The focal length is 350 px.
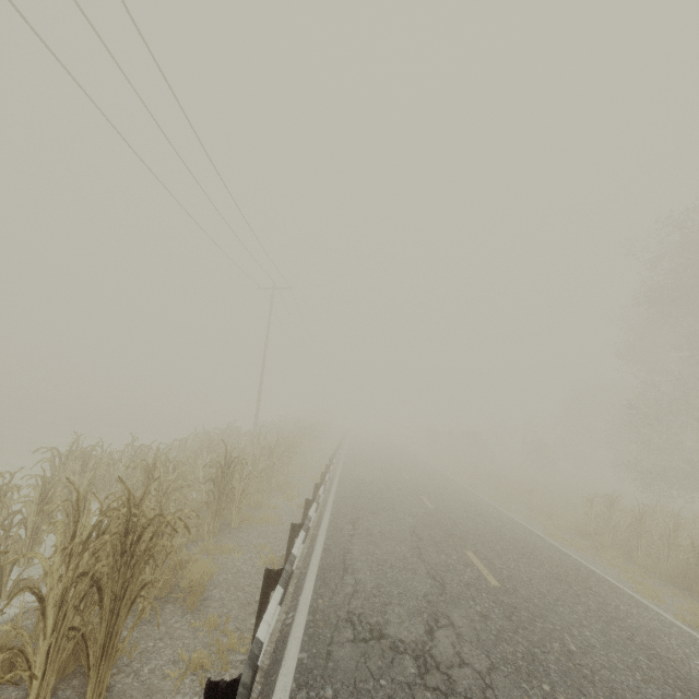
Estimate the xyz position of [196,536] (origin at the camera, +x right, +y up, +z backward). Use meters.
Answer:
(-3.32, -4.06, -7.57)

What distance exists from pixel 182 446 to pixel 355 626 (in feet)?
34.5

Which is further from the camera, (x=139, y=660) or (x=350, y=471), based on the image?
(x=350, y=471)

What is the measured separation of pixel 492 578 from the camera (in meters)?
7.27

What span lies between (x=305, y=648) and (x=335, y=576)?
82.4 inches

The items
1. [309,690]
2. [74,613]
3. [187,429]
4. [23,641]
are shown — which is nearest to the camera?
[23,641]

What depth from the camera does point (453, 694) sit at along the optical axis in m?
3.96

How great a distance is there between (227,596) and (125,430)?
23.8 metres

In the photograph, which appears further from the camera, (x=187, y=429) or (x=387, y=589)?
(x=187, y=429)

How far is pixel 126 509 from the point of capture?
3.84 m

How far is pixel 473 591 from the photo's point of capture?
6543 millimetres

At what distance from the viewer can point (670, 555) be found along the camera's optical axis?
35.0ft

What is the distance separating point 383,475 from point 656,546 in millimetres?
10728

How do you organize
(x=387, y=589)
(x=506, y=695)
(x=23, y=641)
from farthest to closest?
(x=387, y=589), (x=506, y=695), (x=23, y=641)

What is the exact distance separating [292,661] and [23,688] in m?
2.68

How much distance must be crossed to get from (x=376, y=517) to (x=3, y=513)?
848 cm

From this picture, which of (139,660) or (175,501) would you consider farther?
(175,501)

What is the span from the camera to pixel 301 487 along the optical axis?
45.3 ft

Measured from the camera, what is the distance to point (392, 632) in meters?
4.95

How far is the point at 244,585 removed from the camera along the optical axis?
6000 millimetres

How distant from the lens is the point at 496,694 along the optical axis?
4.04 metres
